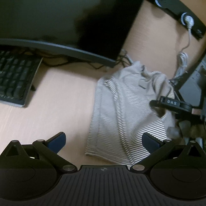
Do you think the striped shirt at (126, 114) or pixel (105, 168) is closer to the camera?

It's pixel (105, 168).

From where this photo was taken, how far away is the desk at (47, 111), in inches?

Somewhere near 8.8 in.

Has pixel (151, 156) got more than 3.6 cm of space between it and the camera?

Yep

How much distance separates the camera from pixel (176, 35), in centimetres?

About 35.9 cm from the camera.

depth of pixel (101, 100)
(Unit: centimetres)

Around 28.6 cm.

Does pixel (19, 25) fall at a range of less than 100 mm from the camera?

Nope

